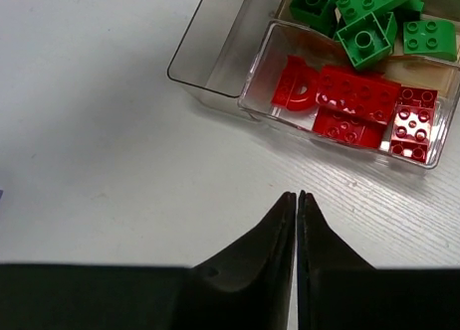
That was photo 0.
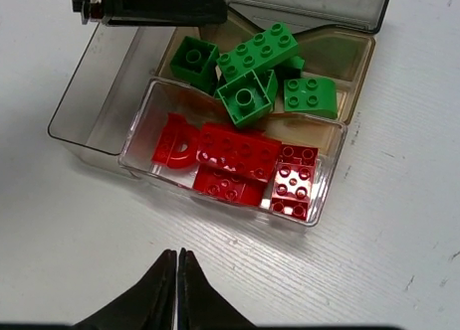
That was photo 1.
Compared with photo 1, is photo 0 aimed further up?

no

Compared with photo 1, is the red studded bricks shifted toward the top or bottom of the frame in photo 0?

top

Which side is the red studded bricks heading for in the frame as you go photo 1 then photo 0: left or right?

right

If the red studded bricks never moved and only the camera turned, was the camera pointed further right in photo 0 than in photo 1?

no

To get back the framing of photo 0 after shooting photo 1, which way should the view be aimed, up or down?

down

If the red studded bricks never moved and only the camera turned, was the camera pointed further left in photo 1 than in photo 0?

no

